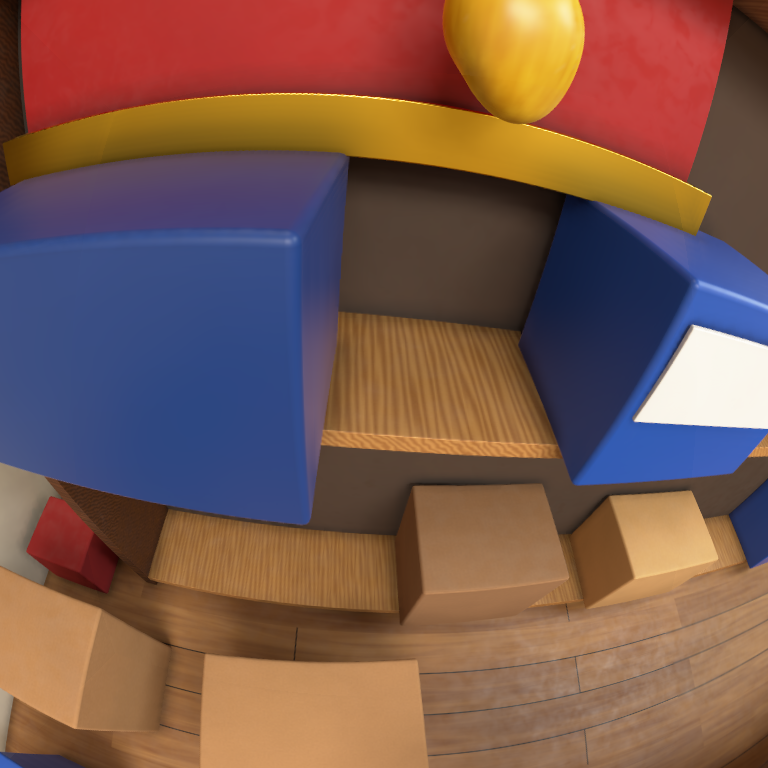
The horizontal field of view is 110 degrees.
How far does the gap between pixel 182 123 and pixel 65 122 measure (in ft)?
0.64

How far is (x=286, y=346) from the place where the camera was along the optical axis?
0.720ft

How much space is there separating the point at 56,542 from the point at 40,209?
3.732ft

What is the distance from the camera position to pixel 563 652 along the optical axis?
98.9cm

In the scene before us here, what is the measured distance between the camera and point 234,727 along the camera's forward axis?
567 millimetres

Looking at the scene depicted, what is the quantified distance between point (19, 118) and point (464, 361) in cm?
83.9

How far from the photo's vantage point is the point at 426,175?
19.04 inches

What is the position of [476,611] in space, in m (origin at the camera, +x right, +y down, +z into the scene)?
(0.242, 0.596, 0.908)

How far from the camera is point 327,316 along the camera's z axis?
376 mm

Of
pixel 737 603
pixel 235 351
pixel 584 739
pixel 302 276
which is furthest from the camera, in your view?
pixel 737 603

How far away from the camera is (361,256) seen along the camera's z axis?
57.0 cm

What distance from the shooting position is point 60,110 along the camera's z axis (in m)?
0.32

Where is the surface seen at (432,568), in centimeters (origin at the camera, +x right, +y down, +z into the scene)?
(10.5, 39.8, 79.3)

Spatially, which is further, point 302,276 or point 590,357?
point 590,357

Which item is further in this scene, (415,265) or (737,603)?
(737,603)

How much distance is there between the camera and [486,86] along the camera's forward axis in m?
0.23

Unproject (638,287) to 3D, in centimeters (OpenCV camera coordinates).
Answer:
(24.6, -9.3, 32.3)

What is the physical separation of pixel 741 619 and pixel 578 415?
171.8 cm

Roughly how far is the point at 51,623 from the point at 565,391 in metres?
1.04

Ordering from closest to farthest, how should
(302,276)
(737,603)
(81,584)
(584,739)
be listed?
(302,276) → (584,739) → (81,584) → (737,603)

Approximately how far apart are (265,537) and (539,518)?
801mm

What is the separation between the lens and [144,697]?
0.66 meters

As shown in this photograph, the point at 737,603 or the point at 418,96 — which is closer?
the point at 418,96
